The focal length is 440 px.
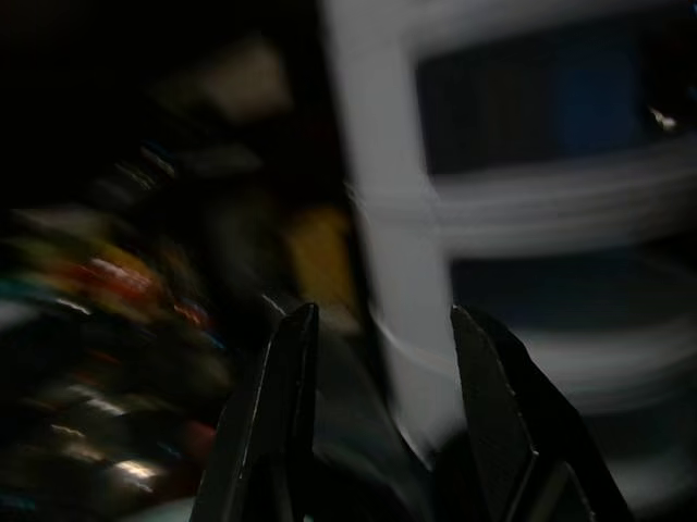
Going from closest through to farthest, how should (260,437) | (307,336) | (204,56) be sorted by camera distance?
(260,437) → (307,336) → (204,56)

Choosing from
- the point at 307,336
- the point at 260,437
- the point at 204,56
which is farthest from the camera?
the point at 204,56

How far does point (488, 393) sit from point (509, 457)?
0.046 feet

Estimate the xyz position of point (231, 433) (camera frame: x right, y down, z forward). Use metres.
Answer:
(-0.019, 0.030, 0.072)

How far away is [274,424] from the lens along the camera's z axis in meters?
0.070

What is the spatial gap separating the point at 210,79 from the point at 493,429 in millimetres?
905

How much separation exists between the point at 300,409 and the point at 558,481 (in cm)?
4.1

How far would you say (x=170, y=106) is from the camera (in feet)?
2.777

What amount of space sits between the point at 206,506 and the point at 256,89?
870mm

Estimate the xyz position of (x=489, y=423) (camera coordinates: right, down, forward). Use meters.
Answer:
(0.026, 0.032, 0.081)

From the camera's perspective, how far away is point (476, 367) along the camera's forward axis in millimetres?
92

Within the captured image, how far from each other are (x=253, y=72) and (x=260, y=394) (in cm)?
85.8

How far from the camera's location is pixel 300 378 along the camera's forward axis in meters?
0.080

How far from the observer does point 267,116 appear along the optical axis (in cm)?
85.3

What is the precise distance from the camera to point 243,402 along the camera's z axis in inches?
2.99

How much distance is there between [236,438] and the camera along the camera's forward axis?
7.0 cm

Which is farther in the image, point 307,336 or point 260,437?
point 307,336

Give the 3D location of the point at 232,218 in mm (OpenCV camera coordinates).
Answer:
(-217, -62, 813)

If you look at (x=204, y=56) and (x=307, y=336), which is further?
(x=204, y=56)

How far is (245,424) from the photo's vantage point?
71 mm

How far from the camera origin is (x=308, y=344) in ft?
0.301

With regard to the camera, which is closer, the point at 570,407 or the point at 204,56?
the point at 570,407
